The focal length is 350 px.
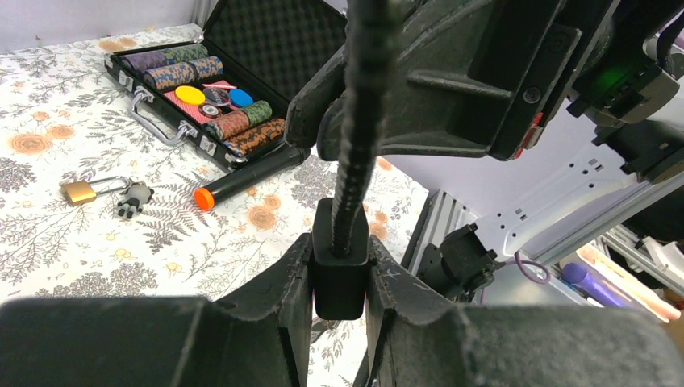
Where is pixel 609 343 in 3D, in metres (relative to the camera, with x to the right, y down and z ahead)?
(0.024, 0.013, 0.031)

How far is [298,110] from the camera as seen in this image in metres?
0.094

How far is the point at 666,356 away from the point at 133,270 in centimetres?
47.0

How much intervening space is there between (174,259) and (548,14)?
45.0cm

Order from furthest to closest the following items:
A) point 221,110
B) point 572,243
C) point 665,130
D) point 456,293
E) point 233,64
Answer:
point 572,243
point 233,64
point 221,110
point 456,293
point 665,130

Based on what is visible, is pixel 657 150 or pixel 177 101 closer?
pixel 657 150

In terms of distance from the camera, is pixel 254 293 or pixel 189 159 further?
pixel 189 159

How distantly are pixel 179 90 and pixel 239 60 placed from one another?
6.87 inches

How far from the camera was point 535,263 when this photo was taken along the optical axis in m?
0.810

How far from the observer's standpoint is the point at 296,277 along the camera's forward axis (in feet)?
0.312

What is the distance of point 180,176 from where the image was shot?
525 mm

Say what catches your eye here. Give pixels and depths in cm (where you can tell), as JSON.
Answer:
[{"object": "brass padlock", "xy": [77, 192], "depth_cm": 42.3}, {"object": "black cable", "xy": [355, 153]}, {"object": "floral mat", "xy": [48, 258], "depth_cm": 37.3}, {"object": "poker-chip case", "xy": [266, 40], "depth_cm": 71.1}, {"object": "panda keychain", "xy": [133, 198], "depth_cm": 45.1}]

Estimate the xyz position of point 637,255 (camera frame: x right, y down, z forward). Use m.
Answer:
(0.957, 0.189, 1.116)

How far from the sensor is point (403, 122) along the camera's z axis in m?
0.112

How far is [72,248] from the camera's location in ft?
1.277

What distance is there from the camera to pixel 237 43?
28.61 inches

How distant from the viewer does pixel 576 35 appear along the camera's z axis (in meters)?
0.114

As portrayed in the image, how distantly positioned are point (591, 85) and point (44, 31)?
77.1 centimetres
